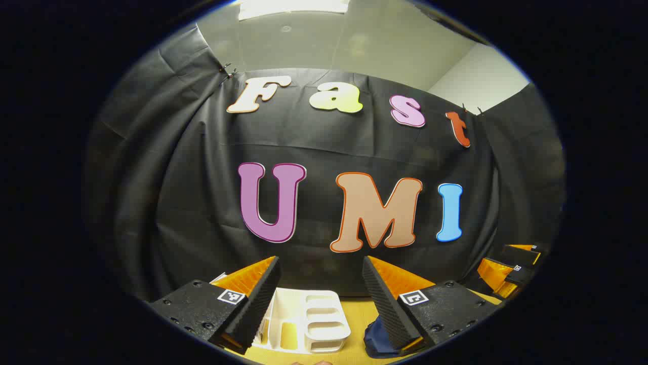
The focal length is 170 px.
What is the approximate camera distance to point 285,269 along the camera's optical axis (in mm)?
497

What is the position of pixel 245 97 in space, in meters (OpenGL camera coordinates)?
(-0.383, 0.474, -0.601)

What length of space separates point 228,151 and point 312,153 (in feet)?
1.088

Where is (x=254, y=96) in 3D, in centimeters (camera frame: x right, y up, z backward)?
(-33.0, 46.9, -60.2)

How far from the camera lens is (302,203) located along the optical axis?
0.504 meters

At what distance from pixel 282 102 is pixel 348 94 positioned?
0.912 feet

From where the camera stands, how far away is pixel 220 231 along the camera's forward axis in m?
0.501

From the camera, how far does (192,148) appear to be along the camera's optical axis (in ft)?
1.615

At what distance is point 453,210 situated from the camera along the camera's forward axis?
1.513 feet

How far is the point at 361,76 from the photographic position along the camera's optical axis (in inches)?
23.45

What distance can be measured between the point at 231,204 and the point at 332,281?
0.490m

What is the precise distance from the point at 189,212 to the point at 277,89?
693 mm

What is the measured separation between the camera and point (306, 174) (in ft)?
1.678

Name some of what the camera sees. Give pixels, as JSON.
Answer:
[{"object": "white bookshelf", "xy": [309, 324]}]

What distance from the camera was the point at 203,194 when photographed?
1.647ft
